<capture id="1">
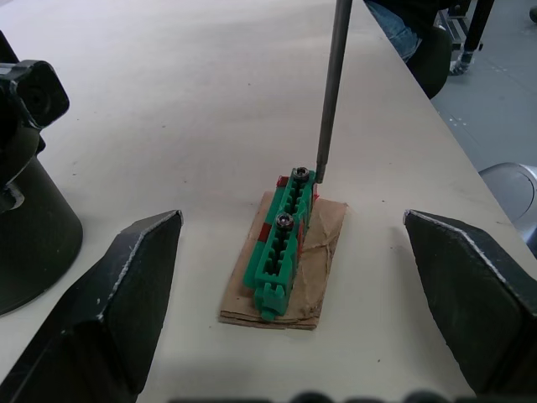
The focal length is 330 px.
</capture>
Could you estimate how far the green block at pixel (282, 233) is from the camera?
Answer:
3.7 in.
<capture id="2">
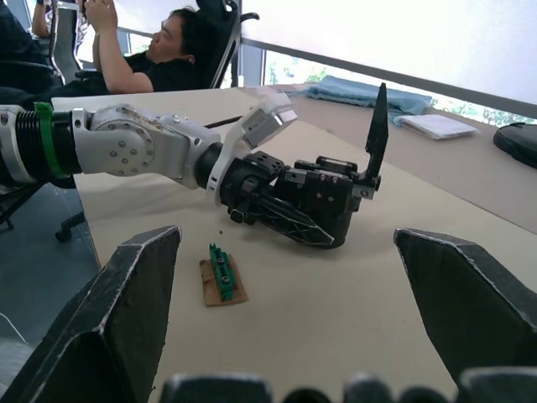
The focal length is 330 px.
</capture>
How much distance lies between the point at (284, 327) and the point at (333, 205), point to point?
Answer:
4.0 in.
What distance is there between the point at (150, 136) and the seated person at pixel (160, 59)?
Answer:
43.3 in.
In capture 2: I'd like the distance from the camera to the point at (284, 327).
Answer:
8.5 in.
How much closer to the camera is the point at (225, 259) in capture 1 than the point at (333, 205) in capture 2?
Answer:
6.4 in.
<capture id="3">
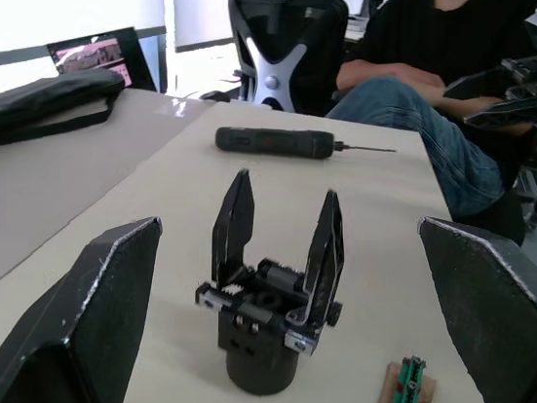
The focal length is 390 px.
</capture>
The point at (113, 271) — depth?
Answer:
2.8 in.
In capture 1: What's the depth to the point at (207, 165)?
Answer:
5.6 in.
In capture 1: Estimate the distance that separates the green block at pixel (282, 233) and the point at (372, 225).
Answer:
1.4 in.
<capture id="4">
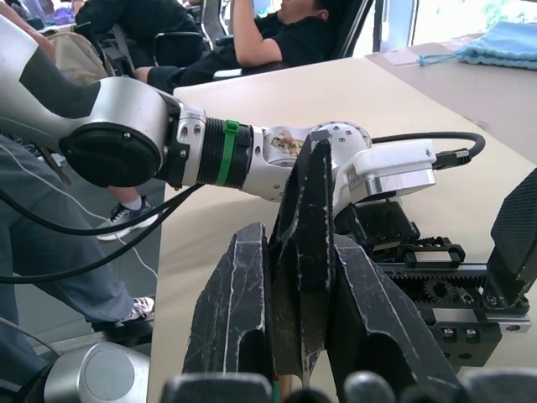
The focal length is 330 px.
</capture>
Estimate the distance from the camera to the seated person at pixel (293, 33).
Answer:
42.5 in.
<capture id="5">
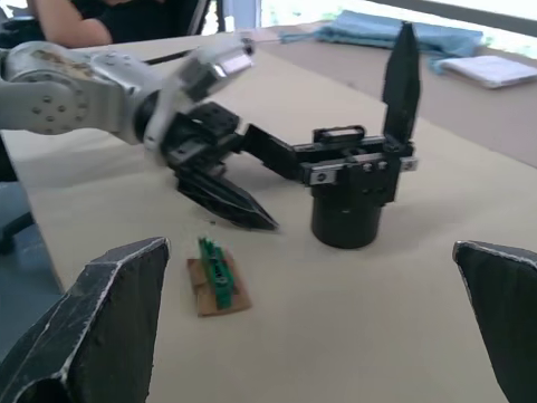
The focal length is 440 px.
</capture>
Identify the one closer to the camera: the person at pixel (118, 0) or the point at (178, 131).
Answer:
The point at (178, 131).
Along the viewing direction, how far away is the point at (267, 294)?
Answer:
9.9 in.
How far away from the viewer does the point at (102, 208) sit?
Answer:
12.6 in.
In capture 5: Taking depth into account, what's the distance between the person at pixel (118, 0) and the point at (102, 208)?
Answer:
43.8 in.
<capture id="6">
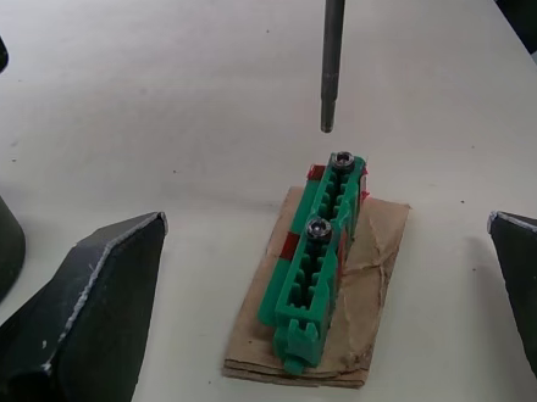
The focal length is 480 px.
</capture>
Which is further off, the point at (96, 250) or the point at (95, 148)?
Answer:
The point at (95, 148).
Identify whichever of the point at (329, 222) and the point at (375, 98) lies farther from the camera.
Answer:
The point at (375, 98).
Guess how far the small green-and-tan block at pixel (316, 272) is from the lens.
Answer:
3.7 in.
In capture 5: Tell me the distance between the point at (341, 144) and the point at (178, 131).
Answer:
4.6 in.
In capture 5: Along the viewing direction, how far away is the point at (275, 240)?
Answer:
11.5 in.
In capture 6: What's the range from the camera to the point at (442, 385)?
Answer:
3.4 in.
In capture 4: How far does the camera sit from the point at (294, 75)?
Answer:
25.1 in.
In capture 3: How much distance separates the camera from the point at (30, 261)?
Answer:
13.0 in.
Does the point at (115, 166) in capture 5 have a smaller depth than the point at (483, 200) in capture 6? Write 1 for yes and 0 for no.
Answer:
0
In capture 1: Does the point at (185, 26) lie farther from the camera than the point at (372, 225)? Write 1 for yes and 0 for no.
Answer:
1
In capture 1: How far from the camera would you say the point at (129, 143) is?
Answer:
6.2 in.
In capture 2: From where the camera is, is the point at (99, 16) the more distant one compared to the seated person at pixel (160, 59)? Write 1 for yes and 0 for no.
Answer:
0
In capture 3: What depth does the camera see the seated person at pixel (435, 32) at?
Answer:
36.7 in.
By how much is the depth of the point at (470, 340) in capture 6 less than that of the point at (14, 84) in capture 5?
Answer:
8.6 in.
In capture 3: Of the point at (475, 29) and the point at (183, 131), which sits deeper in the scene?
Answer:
The point at (475, 29).
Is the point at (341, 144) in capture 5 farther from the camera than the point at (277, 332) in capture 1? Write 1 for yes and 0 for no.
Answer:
1
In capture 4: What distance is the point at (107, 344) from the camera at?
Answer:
15.3 in.
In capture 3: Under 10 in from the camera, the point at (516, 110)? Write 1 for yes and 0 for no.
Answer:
0
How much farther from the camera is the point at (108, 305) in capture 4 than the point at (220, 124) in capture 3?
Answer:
9.8 in.
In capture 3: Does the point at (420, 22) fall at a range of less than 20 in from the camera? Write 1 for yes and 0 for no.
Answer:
0
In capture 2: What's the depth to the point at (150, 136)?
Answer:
11.4 in.
